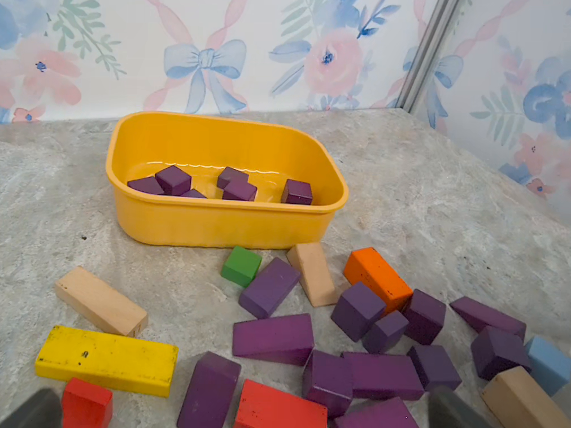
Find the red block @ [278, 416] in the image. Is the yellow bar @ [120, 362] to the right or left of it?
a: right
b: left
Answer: b
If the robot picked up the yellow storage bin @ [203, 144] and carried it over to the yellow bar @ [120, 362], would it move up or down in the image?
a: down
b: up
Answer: a
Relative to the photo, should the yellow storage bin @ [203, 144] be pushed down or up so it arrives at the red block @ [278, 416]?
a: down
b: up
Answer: a
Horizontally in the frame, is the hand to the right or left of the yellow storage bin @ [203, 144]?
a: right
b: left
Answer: a
